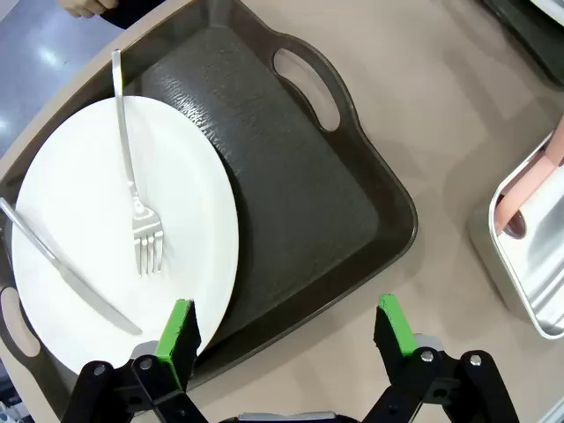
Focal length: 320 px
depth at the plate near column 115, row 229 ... 256 mm
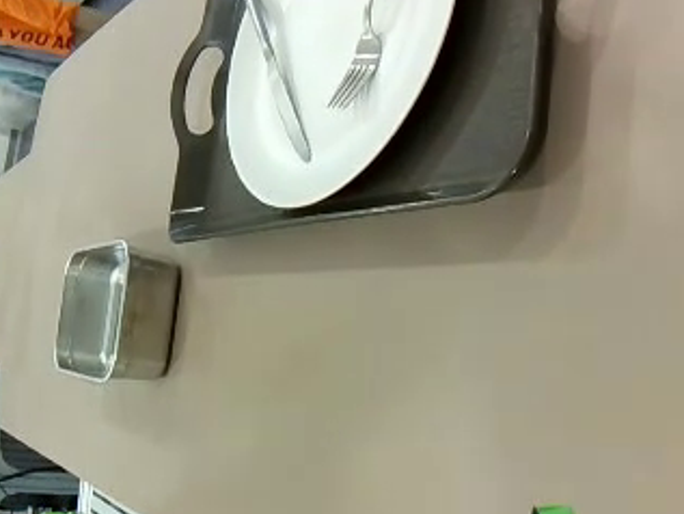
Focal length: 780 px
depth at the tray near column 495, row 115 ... 413 mm
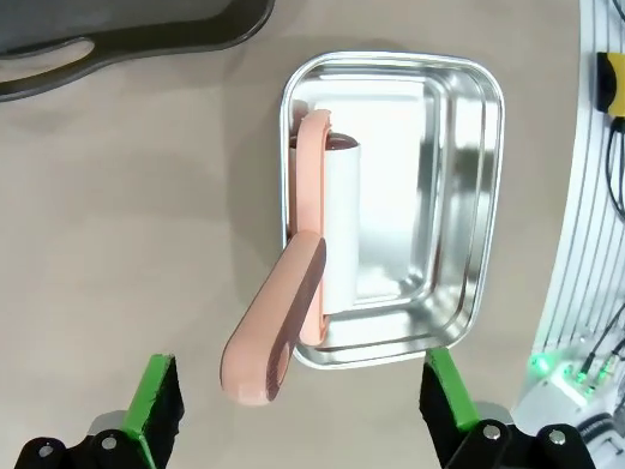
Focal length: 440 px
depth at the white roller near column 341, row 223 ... 240 mm
